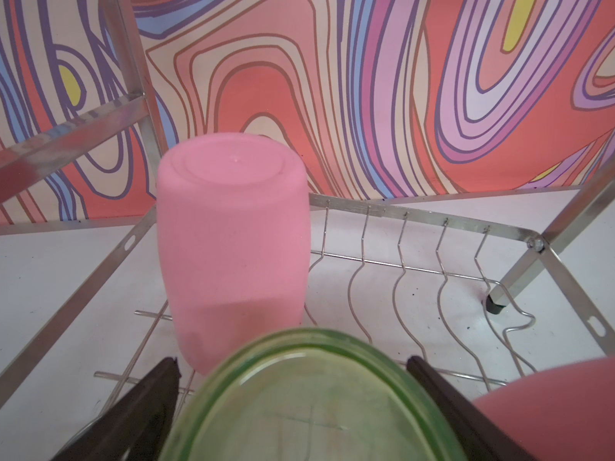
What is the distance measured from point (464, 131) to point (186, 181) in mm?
416

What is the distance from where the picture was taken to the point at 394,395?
2.46 inches

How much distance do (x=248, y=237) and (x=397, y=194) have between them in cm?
37.2

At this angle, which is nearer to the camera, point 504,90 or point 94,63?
point 94,63

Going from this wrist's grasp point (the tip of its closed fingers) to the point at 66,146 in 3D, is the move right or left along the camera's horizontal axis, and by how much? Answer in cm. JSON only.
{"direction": "left", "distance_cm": 10.9}

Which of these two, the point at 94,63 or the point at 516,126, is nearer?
the point at 94,63

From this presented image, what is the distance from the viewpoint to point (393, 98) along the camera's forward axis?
32.5 centimetres

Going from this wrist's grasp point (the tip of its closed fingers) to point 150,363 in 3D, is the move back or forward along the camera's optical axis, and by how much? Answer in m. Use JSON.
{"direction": "forward", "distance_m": 0.094}

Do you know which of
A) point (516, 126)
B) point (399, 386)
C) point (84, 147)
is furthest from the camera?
point (516, 126)

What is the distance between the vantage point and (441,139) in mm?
379

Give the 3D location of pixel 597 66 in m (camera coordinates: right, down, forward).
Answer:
(0.394, -0.210, 0.373)

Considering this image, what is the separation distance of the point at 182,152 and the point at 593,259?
0.470m

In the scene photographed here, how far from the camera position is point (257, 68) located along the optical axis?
0.265 m

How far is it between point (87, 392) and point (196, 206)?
184 millimetres

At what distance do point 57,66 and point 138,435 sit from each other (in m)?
0.305

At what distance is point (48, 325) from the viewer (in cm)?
11.9

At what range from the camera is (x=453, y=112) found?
359 millimetres

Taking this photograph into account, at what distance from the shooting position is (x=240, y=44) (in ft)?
0.817

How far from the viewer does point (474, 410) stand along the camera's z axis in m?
0.071

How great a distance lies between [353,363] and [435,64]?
0.358 metres

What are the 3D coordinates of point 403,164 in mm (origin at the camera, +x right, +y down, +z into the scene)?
(140, -91, 389)

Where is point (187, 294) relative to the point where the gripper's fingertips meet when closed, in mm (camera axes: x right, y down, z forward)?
(-43, -25, 9)

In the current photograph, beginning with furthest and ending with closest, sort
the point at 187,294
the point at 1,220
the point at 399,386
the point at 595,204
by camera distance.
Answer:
the point at 1,220, the point at 595,204, the point at 187,294, the point at 399,386

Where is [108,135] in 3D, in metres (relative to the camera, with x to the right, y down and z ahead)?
(-0.113, -0.050, 0.139)

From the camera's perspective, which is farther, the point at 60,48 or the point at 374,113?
the point at 374,113

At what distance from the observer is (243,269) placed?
0.310 feet

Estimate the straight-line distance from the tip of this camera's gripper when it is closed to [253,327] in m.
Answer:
0.025
